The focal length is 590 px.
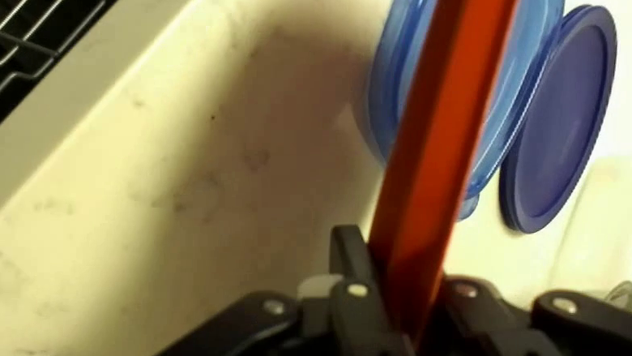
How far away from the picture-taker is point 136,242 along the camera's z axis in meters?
0.216

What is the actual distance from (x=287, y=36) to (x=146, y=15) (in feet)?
0.192

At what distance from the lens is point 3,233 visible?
177 millimetres

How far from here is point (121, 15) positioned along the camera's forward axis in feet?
0.724

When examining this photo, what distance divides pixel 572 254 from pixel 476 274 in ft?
0.719

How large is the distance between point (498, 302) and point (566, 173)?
1.626 ft

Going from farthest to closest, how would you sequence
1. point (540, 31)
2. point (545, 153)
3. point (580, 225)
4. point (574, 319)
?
point (580, 225) > point (545, 153) > point (540, 31) > point (574, 319)

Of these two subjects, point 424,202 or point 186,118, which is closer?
point 424,202

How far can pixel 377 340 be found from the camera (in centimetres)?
10.2

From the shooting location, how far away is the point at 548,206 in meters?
0.566

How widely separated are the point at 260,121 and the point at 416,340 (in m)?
0.134

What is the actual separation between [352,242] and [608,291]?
65.0 cm

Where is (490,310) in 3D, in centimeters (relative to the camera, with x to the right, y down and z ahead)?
(3.5, 2.7, 12.1)

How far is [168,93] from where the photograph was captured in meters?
0.209

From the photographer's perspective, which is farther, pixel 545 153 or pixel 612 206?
pixel 612 206

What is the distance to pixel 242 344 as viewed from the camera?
4.15 inches

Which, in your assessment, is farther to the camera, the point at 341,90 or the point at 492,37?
the point at 341,90

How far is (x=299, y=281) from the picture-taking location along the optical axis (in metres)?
0.304

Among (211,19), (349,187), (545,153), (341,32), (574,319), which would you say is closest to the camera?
(574,319)

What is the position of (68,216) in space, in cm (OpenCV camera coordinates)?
(-8.2, 1.3, 19.2)

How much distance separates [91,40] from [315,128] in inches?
4.14

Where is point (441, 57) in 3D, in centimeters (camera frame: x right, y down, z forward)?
(2.7, -2.6, 13.4)

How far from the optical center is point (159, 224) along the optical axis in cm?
22.2
